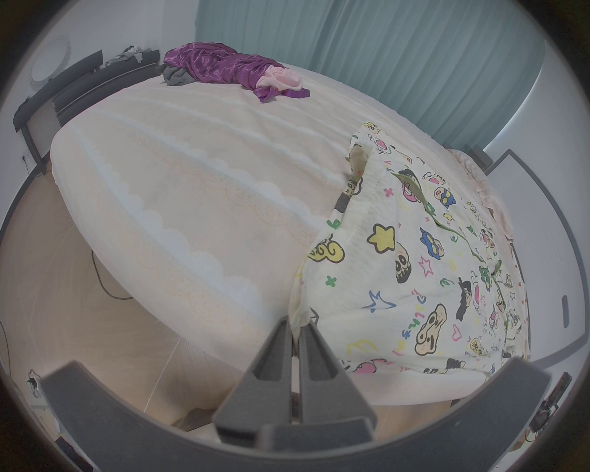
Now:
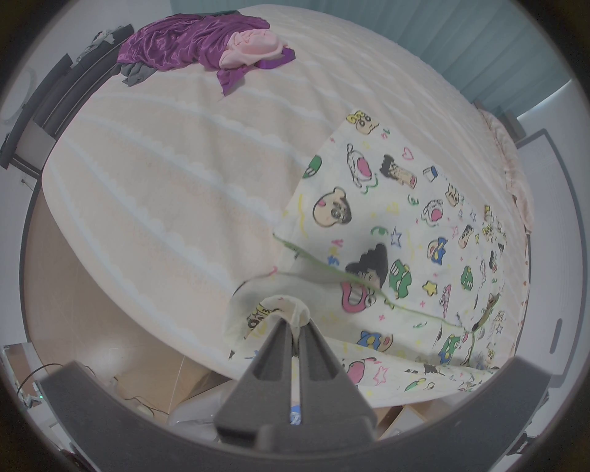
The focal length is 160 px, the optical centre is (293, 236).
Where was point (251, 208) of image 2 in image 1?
[297, 160]
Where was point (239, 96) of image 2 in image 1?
[275, 106]
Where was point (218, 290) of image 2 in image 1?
[264, 210]
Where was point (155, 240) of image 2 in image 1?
[192, 164]
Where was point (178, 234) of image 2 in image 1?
[224, 162]
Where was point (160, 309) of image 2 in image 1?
[168, 231]
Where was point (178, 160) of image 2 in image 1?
[227, 124]
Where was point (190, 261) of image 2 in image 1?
[233, 182]
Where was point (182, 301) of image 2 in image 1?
[210, 220]
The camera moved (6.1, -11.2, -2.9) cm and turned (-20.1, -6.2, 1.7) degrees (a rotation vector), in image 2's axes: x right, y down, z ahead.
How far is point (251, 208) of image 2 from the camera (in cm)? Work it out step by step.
In image 1: (297, 160)
Lens distortion: small
Corrected for the turn = (297, 160) rotated by (20.1, 6.2, -1.7) degrees = (314, 71)
Disparity in y = 71 - 208 = -137 px
Pixels from centre = 71 - 236 = -165 px
Depth = (focal length * move down - pixels from centre * move ahead) / disparity = (160 * (-11.2) - (-165) * (-2.9)) / (-137) = (-1792 - 478.5) / (-137) = -2270.5 / (-137) = 16.6 cm
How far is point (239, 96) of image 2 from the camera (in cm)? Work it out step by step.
In image 1: (275, 106)
Lens distortion: too large to triangulate
Depth ≈ 18.3 cm
